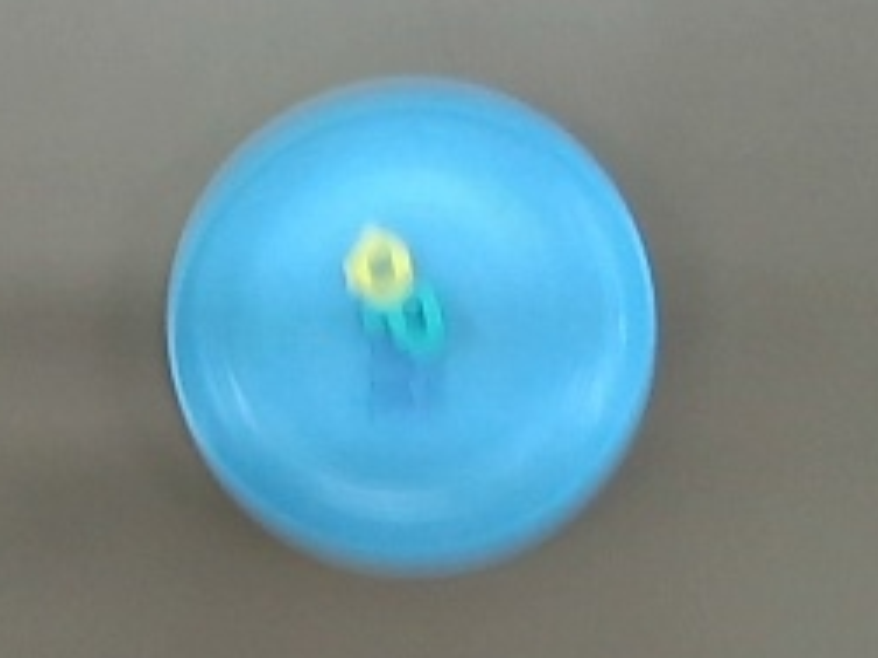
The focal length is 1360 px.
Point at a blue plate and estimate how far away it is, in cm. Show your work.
Location: (414, 316)
Endpoints: (412, 82), (412, 572)
Size in pixels = 572 - 82 = 490 px
Real size ≈ 20.1 cm
Distance from the camera = focal length · real size / size in pixels = 1360 · 20.1 / 490 = 55.8 cm
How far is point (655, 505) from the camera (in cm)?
57.9
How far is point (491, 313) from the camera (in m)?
0.562
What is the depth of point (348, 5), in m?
0.553
